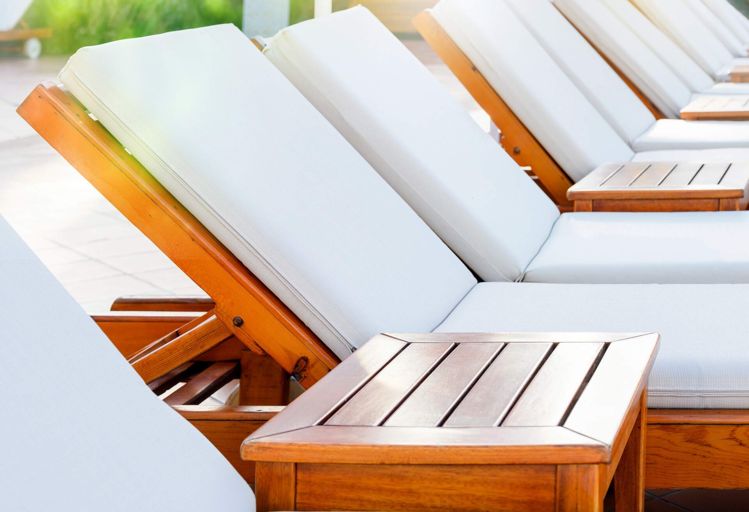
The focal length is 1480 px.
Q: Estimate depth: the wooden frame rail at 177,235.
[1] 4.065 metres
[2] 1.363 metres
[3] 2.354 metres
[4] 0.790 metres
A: [3]
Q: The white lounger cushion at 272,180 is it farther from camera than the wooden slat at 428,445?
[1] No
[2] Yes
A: [2]
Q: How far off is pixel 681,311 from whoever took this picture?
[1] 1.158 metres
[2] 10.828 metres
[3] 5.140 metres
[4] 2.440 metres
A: [4]
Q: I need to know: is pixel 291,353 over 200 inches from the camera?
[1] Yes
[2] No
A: [2]
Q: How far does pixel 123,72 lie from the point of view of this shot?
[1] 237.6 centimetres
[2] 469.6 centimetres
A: [1]
